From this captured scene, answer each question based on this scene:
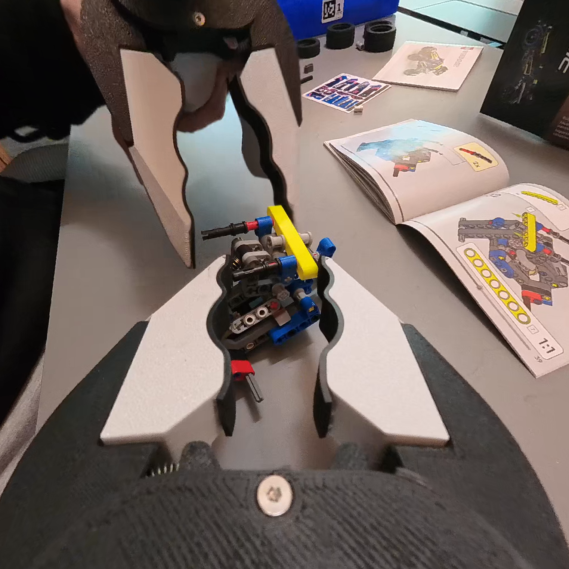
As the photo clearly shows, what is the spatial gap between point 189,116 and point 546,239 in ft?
0.82

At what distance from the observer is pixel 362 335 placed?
0.09m

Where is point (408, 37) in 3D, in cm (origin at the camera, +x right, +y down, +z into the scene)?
(19.3, -38.3, 47.7)

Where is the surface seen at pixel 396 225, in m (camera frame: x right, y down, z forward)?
(0.088, -0.046, 0.240)

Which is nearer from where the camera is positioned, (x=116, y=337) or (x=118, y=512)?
(x=118, y=512)

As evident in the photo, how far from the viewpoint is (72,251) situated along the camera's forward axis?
0.25 metres

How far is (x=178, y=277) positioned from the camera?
0.23m

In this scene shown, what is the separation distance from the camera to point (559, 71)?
25.6cm

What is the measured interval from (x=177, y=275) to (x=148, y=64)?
5.19 inches

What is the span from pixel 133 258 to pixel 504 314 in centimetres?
26.3

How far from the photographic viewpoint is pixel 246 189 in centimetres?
28.5

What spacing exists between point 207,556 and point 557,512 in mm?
167

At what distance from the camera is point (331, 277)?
11.5cm

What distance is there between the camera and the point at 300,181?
28.5 cm

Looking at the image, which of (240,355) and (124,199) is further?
(124,199)

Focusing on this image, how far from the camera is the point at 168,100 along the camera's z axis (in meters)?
0.14

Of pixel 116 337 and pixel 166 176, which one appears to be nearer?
pixel 166 176

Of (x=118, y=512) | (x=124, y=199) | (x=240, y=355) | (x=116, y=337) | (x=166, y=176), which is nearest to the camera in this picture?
(x=118, y=512)

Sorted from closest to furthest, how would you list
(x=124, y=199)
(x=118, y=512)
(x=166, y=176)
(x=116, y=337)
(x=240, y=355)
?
(x=118, y=512) < (x=166, y=176) < (x=240, y=355) < (x=116, y=337) < (x=124, y=199)

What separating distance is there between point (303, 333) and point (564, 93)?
0.30 meters

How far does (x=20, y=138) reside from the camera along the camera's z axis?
1105 mm

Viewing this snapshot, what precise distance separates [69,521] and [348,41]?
1.989ft

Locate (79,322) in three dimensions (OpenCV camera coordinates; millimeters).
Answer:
(-145, 27, 208)
